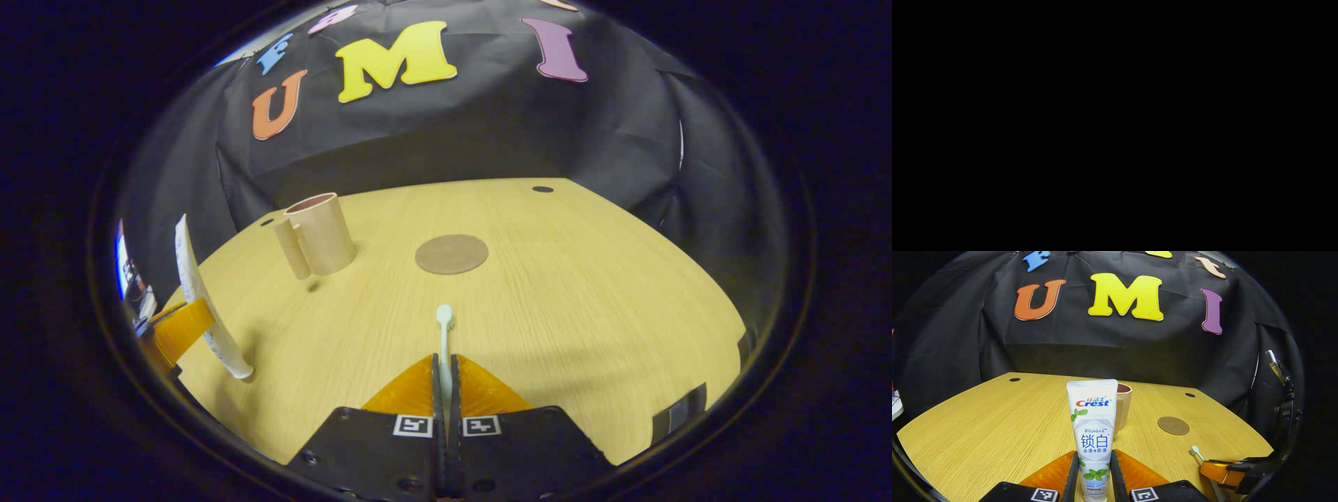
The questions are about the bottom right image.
Question: Depth to the tabletop at (x=988, y=433), please. Answer in a sentence.
Answer: The picture puts the tabletop at (x=988, y=433) at a depth of 0.175 m.

Question: Let me know the depth of the coaster at (x=1173, y=426). Answer in a sentence.
Answer: The picture puts the coaster at (x=1173, y=426) at a depth of 0.307 m.

Question: Is pixel (x=1165, y=375) nearer the camera than pixel (x=1103, y=497), or is it the reverse? Answer in a sentence.
Answer: In the depth comparison of pixel (x=1165, y=375) and pixel (x=1103, y=497), the closer one is pixel (x=1103, y=497).

Question: What is the Euclidean distance between the toothpaste at (x=1094, y=434) and the coaster at (x=1173, y=426)? Answer in a sentence.
Answer: The direct distance between the toothpaste at (x=1094, y=434) and the coaster at (x=1173, y=426) works out to 0.266 m.

Question: Please report the distance between the lens and the toothpaste at (x=1094, y=434). Answer in a sentence.
Answer: In this image, the depth of the toothpaste at (x=1094, y=434) is roughly 0.108 m.

